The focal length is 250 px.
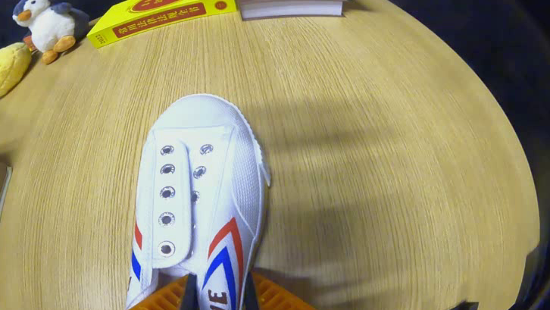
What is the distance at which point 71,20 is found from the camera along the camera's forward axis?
12.36 inches

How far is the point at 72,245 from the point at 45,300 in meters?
0.087

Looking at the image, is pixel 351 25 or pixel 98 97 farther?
pixel 351 25

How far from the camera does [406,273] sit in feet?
0.490

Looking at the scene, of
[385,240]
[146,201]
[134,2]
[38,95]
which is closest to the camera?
[146,201]

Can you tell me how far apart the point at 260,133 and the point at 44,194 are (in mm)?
248

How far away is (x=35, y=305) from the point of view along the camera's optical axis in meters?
0.115

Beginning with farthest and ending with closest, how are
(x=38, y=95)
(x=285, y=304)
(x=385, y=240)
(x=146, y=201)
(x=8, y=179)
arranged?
(x=38, y=95) > (x=8, y=179) > (x=385, y=240) > (x=146, y=201) > (x=285, y=304)

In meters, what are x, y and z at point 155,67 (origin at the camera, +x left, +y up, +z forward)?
(0.144, 0.132, 0.273)

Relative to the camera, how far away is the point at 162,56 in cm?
28.5

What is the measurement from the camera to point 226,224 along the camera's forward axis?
0.126 meters

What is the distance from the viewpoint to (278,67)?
0.259 metres

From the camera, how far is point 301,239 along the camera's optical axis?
166mm

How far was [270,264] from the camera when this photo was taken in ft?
0.513

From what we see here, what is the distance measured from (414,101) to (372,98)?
0.173 ft

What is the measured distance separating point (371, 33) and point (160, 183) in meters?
0.350

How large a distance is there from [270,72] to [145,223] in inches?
8.27

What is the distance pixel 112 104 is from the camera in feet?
0.799

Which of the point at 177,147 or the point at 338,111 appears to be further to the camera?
the point at 338,111

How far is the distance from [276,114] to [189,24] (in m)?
0.253

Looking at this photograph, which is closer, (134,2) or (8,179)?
(8,179)

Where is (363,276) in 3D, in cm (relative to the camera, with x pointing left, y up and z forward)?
(-6.8, -9.5, 15.1)

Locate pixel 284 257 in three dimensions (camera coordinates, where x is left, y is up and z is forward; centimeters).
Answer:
(-0.9, -8.0, 15.9)
